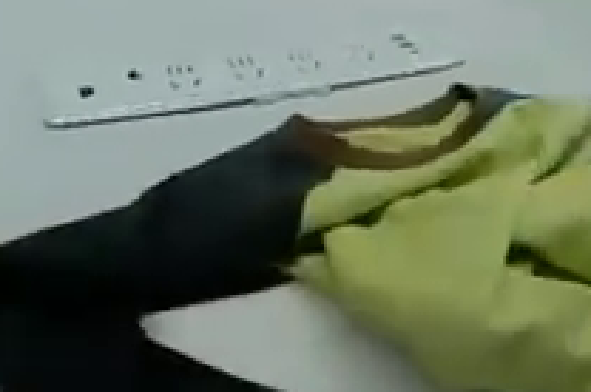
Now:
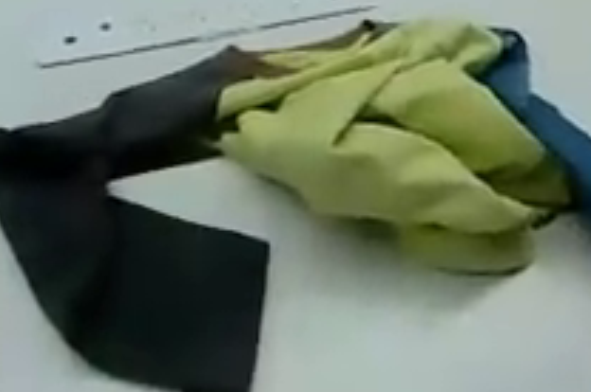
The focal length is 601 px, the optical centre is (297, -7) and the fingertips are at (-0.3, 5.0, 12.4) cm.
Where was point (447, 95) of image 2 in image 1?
out of view
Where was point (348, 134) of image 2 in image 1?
[504, 290]
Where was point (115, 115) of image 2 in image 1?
[156, 218]
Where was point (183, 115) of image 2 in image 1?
[249, 225]
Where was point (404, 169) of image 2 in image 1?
[575, 339]
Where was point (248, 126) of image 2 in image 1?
[339, 248]
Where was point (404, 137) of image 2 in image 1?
[569, 290]
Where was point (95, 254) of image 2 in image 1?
out of view
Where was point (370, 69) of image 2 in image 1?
[499, 176]
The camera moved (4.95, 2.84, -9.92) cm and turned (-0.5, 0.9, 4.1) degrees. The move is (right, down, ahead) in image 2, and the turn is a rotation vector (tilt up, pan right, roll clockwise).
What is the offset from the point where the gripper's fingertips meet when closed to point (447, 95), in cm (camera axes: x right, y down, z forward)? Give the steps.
Match in image 1: out of view, so can't triangulate
Depth: about 31.4 cm
Right of the camera: about 8.1 cm
Down from the camera: about 5.5 cm
From the fingertips = (right, down, depth) - fingertips = (8.1, 5.5, 31.4) - (-0.3, 5.0, 12.4) = (8.4, 0.5, 19.0) cm
Between the fingers? no
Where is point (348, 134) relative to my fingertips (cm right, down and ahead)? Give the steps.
Match in image 1: (504, 290)
Lens distortion: too large to triangulate
Depth: about 28.3 cm
Right of the camera: about 2.4 cm
Down from the camera: about 6.8 cm
From the fingertips = (right, down, depth) - fingertips = (2.4, 6.8, 28.3) - (-0.3, 5.0, 12.4) = (2.7, 1.8, 15.9) cm
Between the fingers? no
